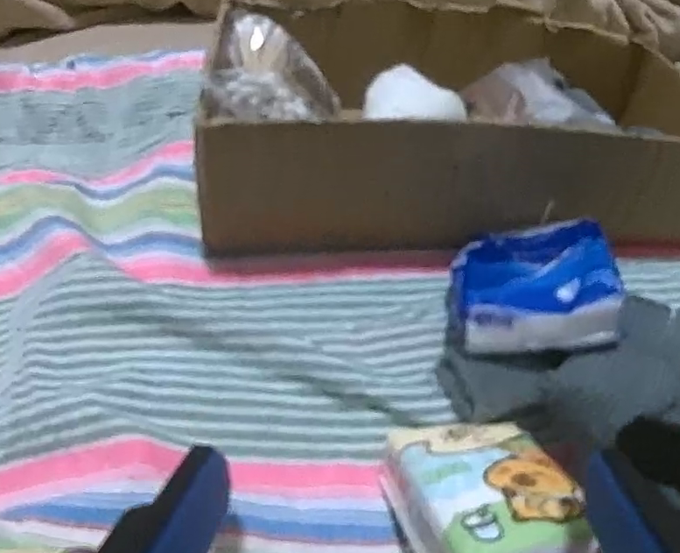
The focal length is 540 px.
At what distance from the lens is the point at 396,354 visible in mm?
187

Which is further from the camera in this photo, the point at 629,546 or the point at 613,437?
the point at 613,437

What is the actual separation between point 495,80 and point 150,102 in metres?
0.195

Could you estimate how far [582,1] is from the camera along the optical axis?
1.442 feet

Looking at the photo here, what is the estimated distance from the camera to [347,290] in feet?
0.682

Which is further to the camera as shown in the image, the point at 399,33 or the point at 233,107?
the point at 399,33

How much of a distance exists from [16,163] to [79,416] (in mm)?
194

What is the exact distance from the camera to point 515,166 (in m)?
0.192

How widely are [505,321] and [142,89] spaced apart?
0.828 feet

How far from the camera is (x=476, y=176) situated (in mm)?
195

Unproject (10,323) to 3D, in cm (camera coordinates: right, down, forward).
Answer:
(-13.8, 1.7, 19.3)

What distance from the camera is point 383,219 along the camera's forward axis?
0.690ft

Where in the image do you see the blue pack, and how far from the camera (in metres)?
(533, 297), 0.165 metres

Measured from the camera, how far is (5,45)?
408mm

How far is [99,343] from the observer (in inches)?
6.85

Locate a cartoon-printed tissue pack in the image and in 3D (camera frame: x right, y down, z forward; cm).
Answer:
(497,518), at (3.6, 5.7, 11.3)

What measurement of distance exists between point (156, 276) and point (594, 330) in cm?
16.1

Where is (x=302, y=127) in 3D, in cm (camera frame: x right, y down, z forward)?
(-1.3, -4.9, 17.2)
